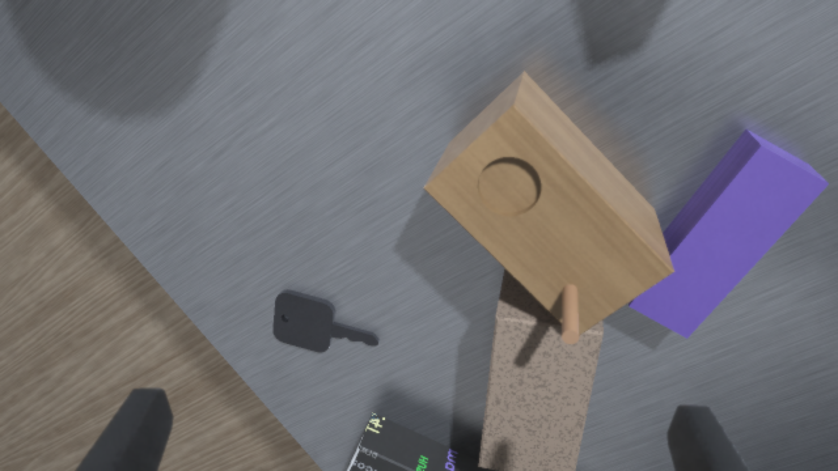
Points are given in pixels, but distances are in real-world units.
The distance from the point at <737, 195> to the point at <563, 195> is 2.4 inches.
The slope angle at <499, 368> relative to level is 1 deg.
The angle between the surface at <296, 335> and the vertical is 90 deg.
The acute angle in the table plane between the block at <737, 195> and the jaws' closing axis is 65 deg.
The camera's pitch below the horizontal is 62 deg.
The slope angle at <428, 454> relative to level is 90 deg.
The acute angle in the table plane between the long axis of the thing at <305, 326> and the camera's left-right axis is 10 deg.
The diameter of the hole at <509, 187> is 0.7 inches.
